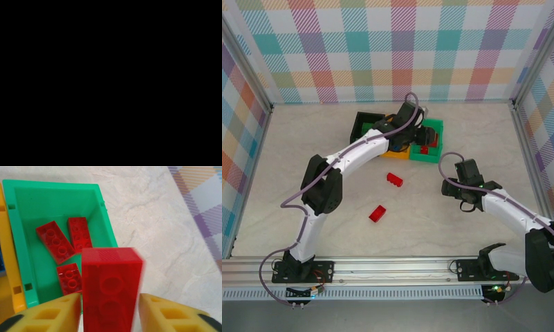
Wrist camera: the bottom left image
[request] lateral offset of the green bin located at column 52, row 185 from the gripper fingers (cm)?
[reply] Left by 7.4 cm.
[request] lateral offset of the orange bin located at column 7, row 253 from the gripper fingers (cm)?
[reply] Left by 10.4 cm.
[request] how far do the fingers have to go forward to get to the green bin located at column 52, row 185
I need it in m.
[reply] 0.126 m.
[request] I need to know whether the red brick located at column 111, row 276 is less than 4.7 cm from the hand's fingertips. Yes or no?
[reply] Yes.
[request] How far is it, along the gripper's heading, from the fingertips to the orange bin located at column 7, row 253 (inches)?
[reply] 2.1 in.
